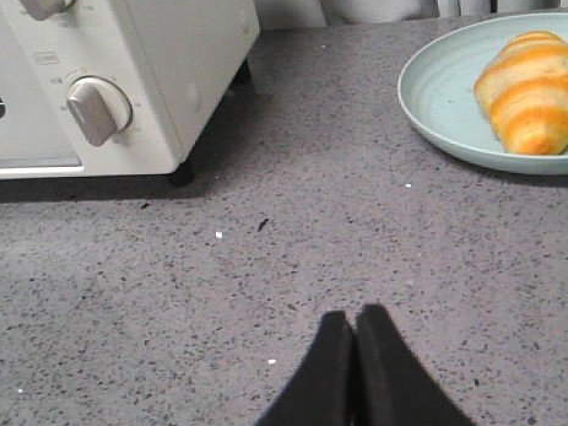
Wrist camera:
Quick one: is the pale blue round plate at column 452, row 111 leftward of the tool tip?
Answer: no
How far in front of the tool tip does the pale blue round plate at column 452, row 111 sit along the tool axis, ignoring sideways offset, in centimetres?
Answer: 33.1 centimetres
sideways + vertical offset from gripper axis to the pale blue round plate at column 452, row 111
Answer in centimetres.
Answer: right by 7.4 centimetres / down by 2.9 centimetres
